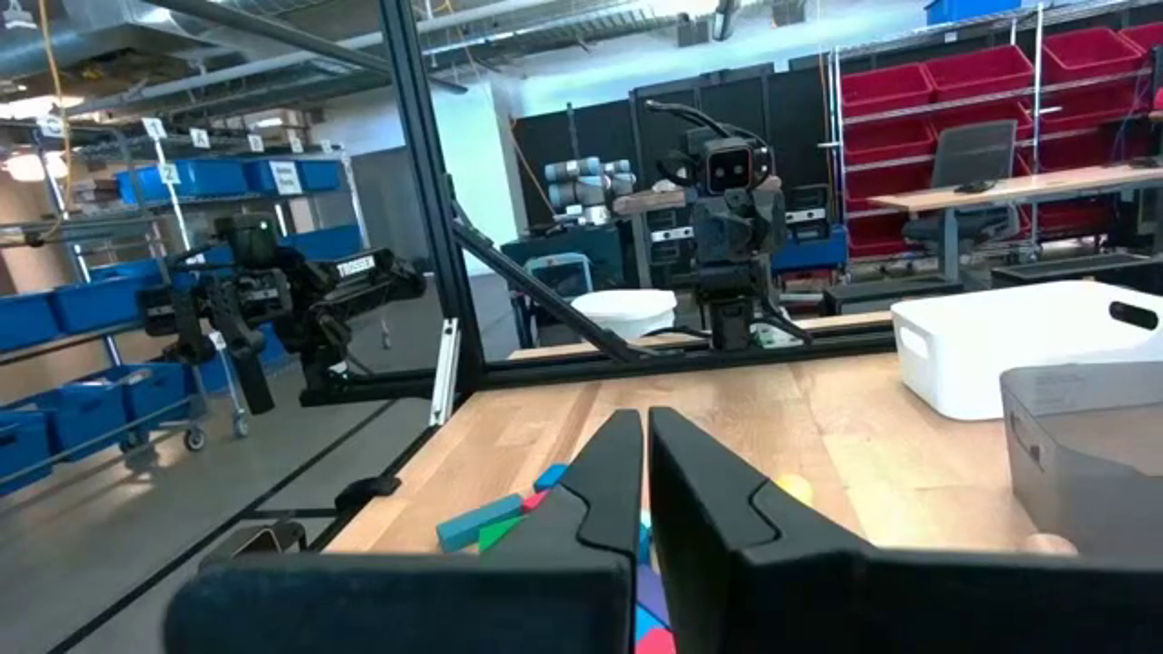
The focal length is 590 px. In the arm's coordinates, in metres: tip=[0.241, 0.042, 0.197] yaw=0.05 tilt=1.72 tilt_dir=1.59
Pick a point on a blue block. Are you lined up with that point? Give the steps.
Blue block: at (458, 533)
Where the gripper would land, going straight down: below the image
Offset right in the image ≈ -0.143 m
Offset up in the image ≈ 0.307 m
Image right, in the arm's axes = (cos(yaw), sin(yaw)) = (cos(0.05), sin(0.05)) = (0.999, 0.050)
Image up, in the arm's axes = (-sin(yaw), cos(yaw)) = (-0.050, 0.999)
Move = offset right × image right + offset up × image up = -0.143 × (0.999, 0.050) + 0.307 × (-0.050, 0.999) = (-0.158, 0.300) m
New position = tip + move = (0.241, 0.042) + (-0.158, 0.300) = (0.083, 0.342) m
Distance to move = √((-0.158)² + 0.300²) = 0.339 m
Lined up (within 0.02 m)? 0.339 ≥ 0.02, so no
